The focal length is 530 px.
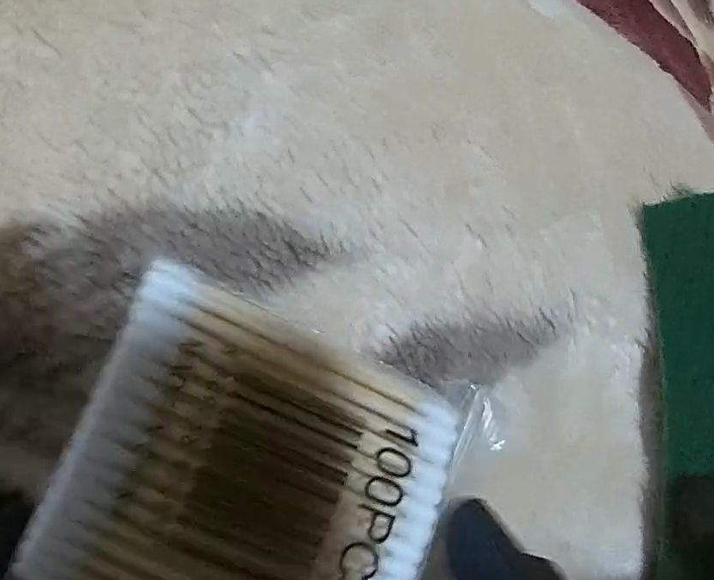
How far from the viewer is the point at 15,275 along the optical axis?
0.088m

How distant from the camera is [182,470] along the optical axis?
0.073m

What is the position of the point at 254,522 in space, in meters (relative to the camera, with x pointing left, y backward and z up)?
(0.015, -0.075, -0.036)

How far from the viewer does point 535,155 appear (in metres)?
0.148

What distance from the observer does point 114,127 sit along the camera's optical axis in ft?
0.334

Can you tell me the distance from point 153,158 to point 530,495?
0.118 metres

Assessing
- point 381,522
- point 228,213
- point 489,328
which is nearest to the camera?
point 381,522

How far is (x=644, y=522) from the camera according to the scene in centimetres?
13.2

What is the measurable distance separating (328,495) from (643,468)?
110 mm

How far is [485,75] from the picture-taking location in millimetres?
149

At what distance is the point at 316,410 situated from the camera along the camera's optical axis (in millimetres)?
85

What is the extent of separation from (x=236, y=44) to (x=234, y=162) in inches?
1.27

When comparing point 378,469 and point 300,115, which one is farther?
point 300,115

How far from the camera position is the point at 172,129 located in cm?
10.7

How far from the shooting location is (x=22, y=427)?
82mm

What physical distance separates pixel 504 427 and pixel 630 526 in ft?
0.185

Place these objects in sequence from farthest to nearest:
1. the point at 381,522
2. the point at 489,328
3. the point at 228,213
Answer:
the point at 489,328
the point at 228,213
the point at 381,522

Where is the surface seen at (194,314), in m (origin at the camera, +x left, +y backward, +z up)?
(0.026, -0.082, -0.004)

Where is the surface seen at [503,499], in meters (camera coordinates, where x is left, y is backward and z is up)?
(-0.037, -0.119, -0.049)

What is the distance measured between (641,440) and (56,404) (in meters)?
0.155

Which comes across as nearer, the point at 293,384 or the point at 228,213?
the point at 293,384

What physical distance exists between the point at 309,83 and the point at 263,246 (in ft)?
0.144
